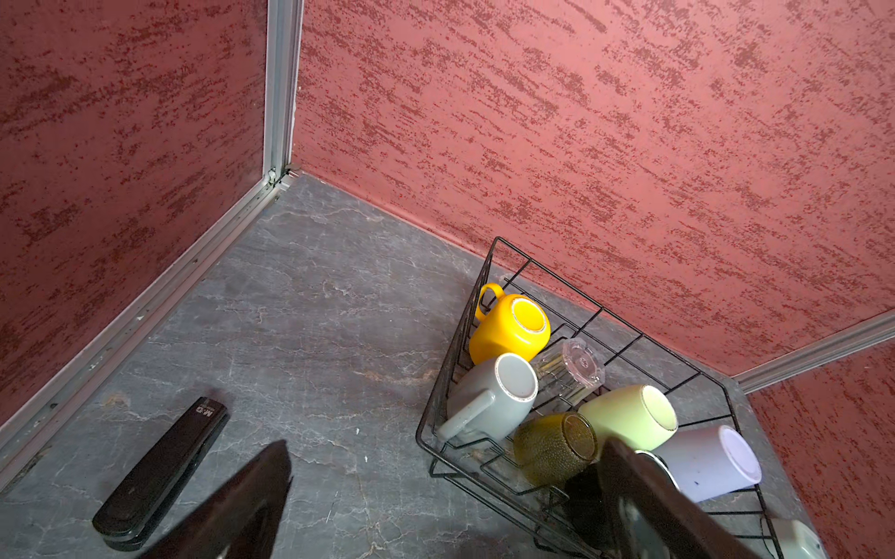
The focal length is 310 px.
### For the tool to point directly at the black stapler at <159, 473>, does it move up or down in the camera picture?
Down

### would 20 centimetres of forward travel leave the gripper short of the black stapler at <159, 473>
Write 1 for yes and 0 for no.
0

### Which way is the black stapler at <159, 473> from the fingertips, left or right, and how far? Answer in cm.
Left 22.0 centimetres

